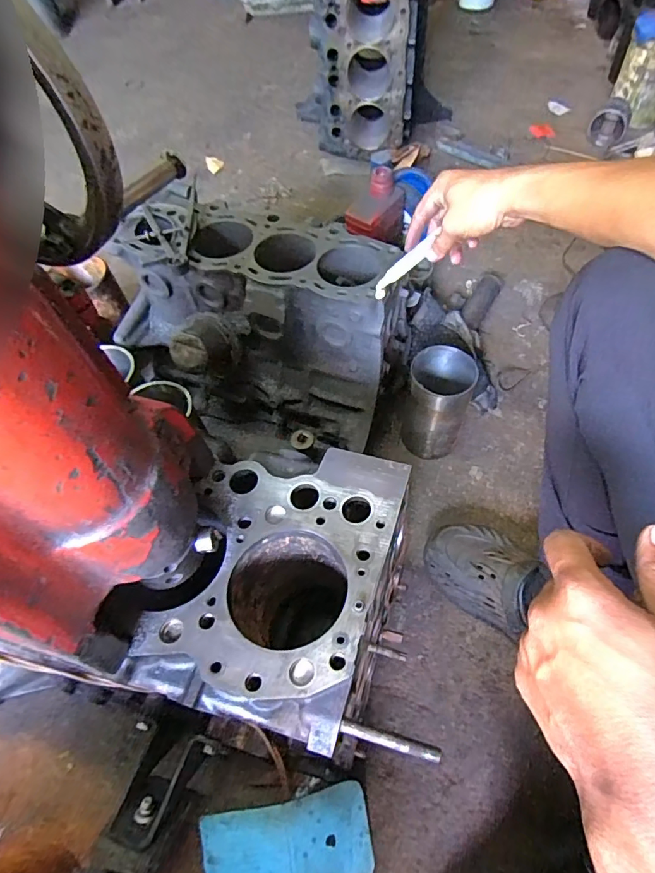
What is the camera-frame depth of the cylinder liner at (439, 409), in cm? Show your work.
Edge pixels: (449, 345), (426, 459)
Physical span parallel to the image plane ≈ 18.2 cm
Apparent span = sqrt((449 - 426)^2 + (459 - 345)^2) = 116 px
Focal length ≈ 480 px
Distance from the camera = focal length * physical span / apparent span = 480 * 18.2 / 116 = 75.3 cm
